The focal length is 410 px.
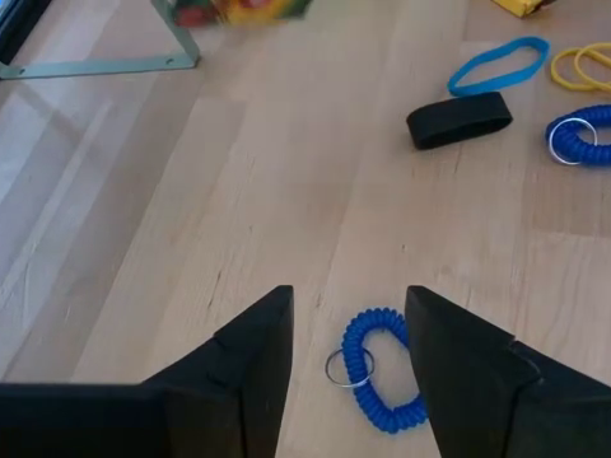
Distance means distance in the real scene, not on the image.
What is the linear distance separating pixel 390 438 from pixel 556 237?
13.0cm

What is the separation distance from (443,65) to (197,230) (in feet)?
0.64

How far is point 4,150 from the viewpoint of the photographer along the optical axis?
0.36 meters

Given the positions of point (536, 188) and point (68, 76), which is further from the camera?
point (68, 76)

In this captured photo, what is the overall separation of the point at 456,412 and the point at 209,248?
0.678 feet

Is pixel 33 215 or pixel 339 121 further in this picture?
pixel 33 215

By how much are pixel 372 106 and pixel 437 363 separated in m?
0.22

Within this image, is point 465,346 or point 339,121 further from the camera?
point 339,121

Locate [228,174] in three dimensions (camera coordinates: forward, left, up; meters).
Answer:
(0.282, 0.052, 0.037)

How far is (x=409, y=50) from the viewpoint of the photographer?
0.28 metres

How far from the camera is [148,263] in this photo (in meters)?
0.27

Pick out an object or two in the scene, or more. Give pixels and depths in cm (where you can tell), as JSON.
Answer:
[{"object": "black clip", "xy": [460, 118], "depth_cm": 23.3}, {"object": "blue coil ring", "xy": [376, 372]}]

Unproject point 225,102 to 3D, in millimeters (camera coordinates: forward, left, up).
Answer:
(312, 60, 95)

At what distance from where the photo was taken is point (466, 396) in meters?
0.07

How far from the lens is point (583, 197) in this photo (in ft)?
0.69

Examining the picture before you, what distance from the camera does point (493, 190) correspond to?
0.744 feet

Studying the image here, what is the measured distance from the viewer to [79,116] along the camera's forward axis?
0.35m

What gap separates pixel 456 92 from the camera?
257mm
